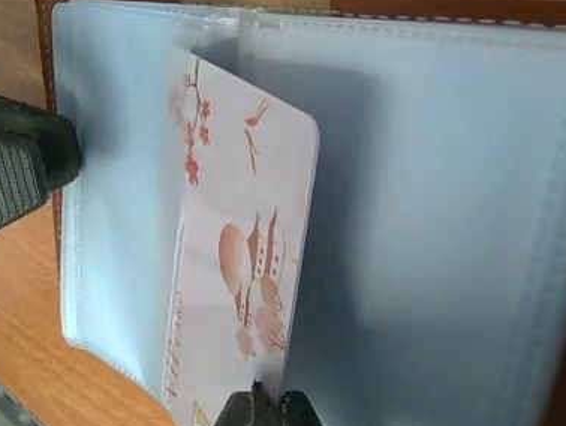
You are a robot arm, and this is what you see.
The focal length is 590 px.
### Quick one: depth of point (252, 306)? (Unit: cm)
9.4 cm

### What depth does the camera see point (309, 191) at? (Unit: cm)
8.2 cm

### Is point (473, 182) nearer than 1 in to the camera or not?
no

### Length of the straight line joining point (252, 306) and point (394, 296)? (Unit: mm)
23 mm

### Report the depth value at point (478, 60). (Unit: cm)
7.4 cm

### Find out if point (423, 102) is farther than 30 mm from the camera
yes

